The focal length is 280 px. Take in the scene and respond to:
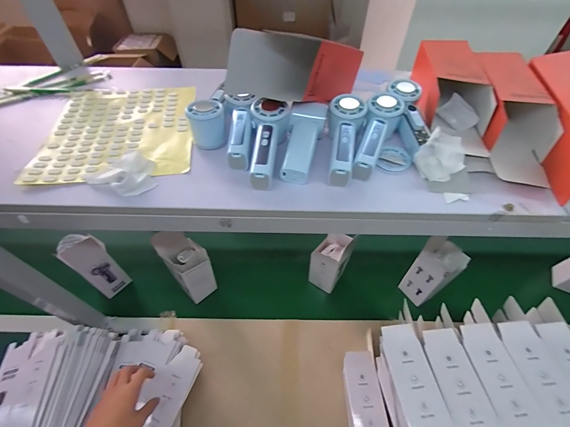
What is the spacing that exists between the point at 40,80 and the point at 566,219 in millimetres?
968

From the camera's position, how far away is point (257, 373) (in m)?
0.655

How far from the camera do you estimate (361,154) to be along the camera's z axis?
1.328ft

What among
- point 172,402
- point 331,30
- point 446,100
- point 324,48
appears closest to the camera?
point 324,48

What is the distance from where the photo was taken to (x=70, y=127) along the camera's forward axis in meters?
0.492

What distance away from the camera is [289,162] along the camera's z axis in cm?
40.6

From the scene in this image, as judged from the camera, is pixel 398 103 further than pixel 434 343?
No

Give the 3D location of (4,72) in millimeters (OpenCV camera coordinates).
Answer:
(-648, -326, 654)

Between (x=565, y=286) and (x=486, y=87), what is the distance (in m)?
0.704

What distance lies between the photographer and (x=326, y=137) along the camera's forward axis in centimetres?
48.8

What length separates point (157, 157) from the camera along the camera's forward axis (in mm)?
447

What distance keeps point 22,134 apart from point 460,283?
120.0 centimetres

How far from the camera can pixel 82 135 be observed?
480 mm

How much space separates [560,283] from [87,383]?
120.2cm

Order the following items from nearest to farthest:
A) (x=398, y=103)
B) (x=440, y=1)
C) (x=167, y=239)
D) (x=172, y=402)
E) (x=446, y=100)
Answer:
(x=398, y=103), (x=446, y=100), (x=172, y=402), (x=167, y=239), (x=440, y=1)

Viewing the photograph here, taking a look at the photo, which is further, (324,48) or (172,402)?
(172,402)

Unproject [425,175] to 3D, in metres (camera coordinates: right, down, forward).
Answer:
(0.210, -0.056, 0.422)

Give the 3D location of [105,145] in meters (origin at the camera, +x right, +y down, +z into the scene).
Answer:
(-0.296, -0.112, 0.466)

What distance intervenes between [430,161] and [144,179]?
1.369ft

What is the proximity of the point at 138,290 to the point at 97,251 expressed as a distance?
204mm

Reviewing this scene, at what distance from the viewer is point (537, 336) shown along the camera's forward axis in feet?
1.725

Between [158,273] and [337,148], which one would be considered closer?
[337,148]

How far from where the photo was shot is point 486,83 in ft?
1.449
